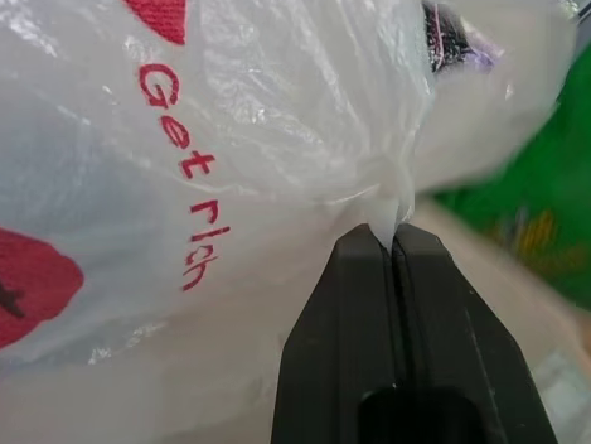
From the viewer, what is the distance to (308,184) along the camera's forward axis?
0.329 ft

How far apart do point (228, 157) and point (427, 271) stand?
0.156ft

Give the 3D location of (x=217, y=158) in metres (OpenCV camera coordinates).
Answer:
(-0.015, -0.013, 0.101)

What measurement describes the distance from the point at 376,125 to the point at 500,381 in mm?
55

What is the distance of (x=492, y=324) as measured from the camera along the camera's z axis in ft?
0.219

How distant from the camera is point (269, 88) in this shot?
0.342ft

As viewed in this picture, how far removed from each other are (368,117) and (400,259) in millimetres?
33

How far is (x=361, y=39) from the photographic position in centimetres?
10.1

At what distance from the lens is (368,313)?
68 millimetres

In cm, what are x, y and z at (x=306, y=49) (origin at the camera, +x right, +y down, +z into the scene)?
(0.2, -3.7, 10.5)

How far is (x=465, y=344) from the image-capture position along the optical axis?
0.207 feet

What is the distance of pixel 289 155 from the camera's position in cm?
10.4

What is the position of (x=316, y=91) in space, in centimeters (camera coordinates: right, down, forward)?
(0.5, -2.7, 10.5)

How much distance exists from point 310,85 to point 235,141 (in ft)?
0.066

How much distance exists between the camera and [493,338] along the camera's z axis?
6.5 cm

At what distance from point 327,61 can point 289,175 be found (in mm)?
26

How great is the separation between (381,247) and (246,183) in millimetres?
33

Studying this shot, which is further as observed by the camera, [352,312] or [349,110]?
[349,110]

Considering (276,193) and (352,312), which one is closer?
(352,312)

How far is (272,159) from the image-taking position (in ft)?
0.340
